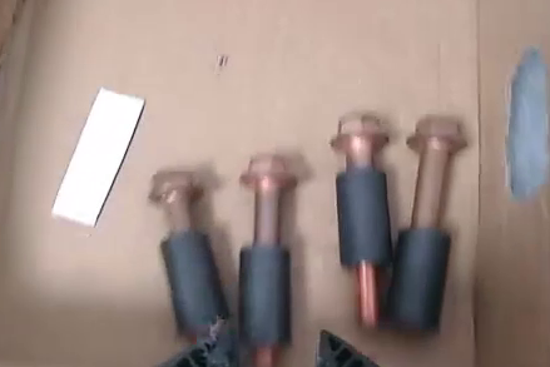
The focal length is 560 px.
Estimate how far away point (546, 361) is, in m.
0.149
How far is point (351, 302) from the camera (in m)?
0.203
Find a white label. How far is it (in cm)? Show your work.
Position in the image: (99, 155)
Opposite edges: (72, 222), (123, 94)
Size in pixels = sqrt((123 - 72)^2 + (222 - 94)^2) = 138 px
True size: about 5.3 cm
Distance from the camera = focal length * true size / size in pixels = 560 * 5.3 / 138 = 21.5 cm
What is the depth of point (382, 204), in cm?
19.4
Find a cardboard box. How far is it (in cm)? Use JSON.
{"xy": [253, 29], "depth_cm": 22.5}
